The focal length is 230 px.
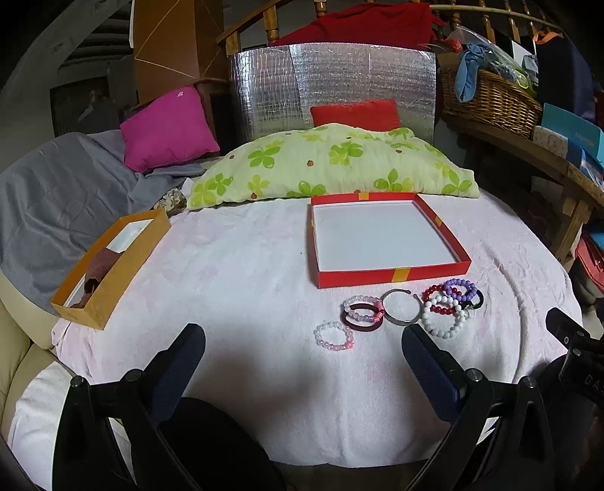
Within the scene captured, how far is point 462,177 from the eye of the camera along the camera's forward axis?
0.545m

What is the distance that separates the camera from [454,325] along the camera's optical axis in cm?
26.6

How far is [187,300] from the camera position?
1.155 ft

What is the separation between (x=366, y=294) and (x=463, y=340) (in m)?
0.162

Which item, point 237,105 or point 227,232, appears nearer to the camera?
point 227,232

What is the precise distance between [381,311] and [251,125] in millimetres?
1129

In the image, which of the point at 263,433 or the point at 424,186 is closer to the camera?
the point at 263,433

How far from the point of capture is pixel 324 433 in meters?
0.198

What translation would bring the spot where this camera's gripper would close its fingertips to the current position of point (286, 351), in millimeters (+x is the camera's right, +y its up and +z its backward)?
(-19, -82, -146)

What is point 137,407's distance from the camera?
4.6 cm

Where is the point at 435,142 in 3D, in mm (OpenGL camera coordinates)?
(700, 613, -956)

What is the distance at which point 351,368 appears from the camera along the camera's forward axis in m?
0.252

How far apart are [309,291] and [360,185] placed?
1.189ft

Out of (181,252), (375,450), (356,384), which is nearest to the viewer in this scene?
(375,450)

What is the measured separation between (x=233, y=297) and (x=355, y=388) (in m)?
0.224

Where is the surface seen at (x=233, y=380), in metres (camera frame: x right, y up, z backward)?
(-0.083, -0.148, -0.248)

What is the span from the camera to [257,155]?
2.008ft

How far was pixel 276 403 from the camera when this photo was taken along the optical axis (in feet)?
0.744

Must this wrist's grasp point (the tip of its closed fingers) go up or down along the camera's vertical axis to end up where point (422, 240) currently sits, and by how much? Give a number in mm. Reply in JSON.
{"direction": "up", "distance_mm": 72}

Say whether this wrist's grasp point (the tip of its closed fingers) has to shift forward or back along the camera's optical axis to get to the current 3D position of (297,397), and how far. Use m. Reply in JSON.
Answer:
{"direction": "forward", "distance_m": 0.100}

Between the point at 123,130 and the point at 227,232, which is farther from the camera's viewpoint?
the point at 123,130

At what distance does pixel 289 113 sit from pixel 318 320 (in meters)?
1.061

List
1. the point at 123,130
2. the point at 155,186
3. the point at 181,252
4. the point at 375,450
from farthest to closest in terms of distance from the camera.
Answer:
the point at 123,130
the point at 155,186
the point at 181,252
the point at 375,450

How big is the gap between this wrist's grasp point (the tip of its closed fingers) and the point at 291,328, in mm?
181

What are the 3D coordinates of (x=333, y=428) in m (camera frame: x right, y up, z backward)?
(0.035, -0.182, -0.201)

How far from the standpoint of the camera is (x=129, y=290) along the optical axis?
386mm

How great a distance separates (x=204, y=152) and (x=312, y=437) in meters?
0.920
